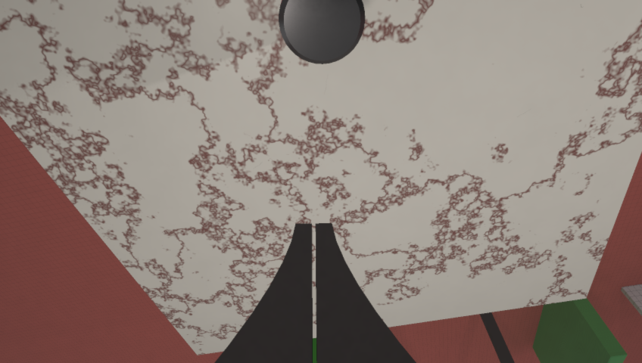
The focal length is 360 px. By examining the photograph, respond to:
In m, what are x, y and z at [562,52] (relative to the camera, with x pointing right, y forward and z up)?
(0.277, 0.418, 0.148)

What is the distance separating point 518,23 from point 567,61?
0.083 m

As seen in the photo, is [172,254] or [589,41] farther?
[172,254]

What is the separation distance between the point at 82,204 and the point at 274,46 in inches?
14.48

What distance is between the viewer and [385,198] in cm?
54.0

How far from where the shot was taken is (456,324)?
240.2cm

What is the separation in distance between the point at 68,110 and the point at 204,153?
0.163 meters

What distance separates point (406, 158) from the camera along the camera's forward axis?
49.8 centimetres

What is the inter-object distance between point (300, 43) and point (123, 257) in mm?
497

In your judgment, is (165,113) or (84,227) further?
(84,227)

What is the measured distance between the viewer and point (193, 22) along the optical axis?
0.385 metres

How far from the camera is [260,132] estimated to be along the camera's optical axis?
1.533ft

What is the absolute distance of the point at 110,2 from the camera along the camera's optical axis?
372mm

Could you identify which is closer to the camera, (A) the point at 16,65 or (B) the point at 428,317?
(A) the point at 16,65

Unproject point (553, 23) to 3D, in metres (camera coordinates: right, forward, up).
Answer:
(0.253, 0.398, 0.173)

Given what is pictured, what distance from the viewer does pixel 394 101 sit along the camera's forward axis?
44.7cm

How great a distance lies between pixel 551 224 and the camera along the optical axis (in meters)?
0.583
